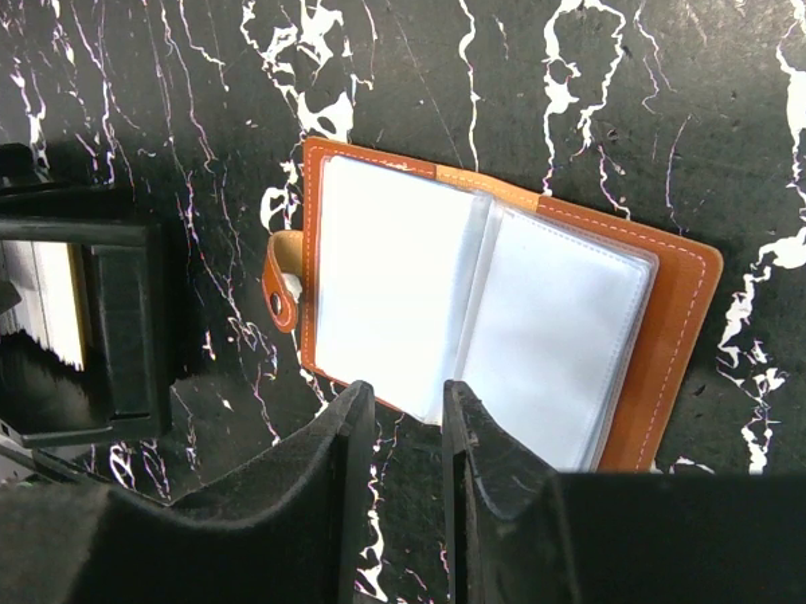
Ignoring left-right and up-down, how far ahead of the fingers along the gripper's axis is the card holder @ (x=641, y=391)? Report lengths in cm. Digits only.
1.9
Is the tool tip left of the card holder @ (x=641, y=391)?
yes
